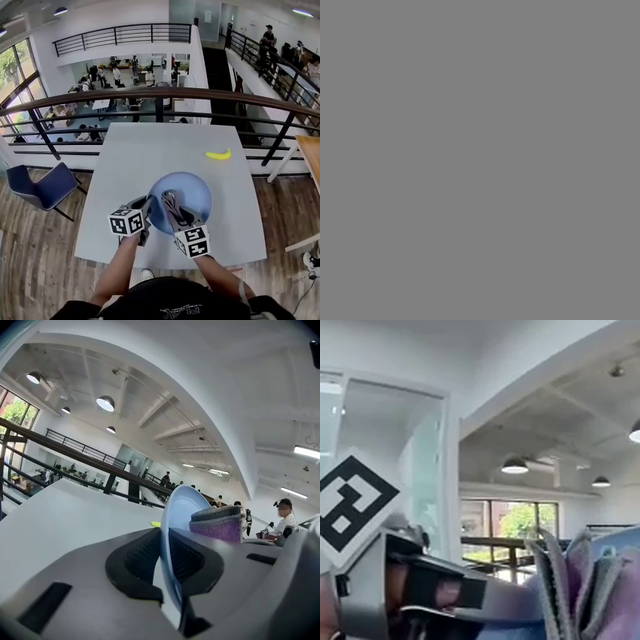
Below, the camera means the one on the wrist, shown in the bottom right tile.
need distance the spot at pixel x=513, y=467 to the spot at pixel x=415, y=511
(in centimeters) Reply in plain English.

The distance is about 270 cm.

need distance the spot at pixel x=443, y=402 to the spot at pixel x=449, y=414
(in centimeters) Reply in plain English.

The distance is about 16 cm.

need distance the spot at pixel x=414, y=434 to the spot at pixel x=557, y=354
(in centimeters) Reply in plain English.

The distance is about 154 cm.

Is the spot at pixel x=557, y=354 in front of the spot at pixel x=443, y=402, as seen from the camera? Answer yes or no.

yes

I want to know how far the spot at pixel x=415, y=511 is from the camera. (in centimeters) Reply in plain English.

It's roughly 241 cm from the lens.

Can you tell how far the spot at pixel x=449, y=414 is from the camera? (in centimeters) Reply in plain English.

It's roughly 251 cm from the lens.

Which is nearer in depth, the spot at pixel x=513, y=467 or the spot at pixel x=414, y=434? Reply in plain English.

It's the spot at pixel x=414, y=434.

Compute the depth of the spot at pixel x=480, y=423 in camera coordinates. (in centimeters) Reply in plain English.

Looks like 261 cm.

